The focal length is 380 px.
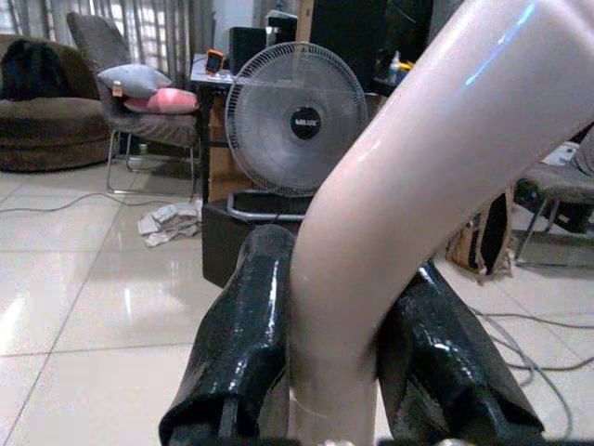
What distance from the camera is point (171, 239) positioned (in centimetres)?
154.0

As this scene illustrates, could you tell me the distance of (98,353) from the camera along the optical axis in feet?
3.303

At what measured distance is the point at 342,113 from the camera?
1.092 m

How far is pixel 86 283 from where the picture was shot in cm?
124.8

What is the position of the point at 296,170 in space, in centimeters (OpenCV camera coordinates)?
(-0.4, -14.1, 110.0)

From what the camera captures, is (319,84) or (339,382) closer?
(339,382)

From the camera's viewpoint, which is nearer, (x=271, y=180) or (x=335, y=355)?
(x=335, y=355)

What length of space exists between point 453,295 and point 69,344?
1203 mm

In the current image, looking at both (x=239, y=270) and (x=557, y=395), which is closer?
(x=239, y=270)

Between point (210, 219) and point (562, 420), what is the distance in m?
1.116

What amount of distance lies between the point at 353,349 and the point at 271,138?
1021mm

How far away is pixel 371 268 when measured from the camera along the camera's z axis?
2.47 inches

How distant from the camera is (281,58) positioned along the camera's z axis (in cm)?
102.1

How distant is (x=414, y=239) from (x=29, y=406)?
3.641ft

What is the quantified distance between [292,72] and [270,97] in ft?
0.306

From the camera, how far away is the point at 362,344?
0.070 metres

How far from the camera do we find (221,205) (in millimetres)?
1205

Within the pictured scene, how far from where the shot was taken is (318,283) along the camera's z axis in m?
0.066

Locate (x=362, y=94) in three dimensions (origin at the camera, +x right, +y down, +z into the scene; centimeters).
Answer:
(19.1, -36.8, 111.4)

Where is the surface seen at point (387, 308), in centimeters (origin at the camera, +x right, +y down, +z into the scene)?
(1.6, 1.6, 6.7)

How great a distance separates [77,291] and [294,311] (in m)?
1.362
